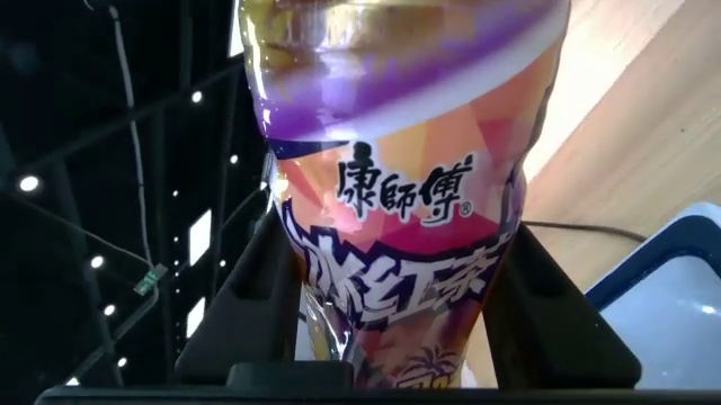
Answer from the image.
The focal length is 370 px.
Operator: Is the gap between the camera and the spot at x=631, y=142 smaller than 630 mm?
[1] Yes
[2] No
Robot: [1]
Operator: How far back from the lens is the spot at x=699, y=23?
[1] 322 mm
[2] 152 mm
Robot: [1]
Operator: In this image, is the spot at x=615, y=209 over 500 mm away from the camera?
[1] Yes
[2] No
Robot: [2]
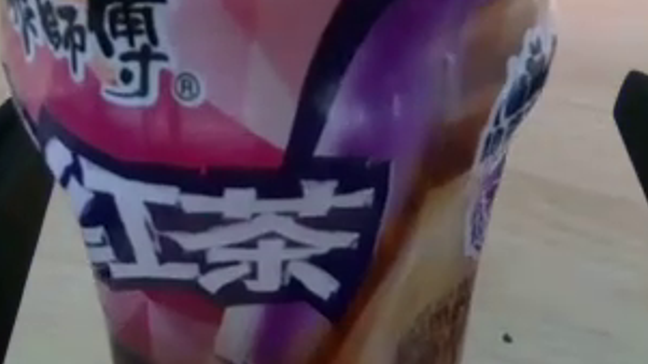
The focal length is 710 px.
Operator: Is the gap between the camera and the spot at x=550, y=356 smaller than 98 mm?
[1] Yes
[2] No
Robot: [2]
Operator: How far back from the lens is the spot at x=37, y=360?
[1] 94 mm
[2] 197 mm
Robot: [2]
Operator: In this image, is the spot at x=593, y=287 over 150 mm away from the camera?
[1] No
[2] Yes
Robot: [2]
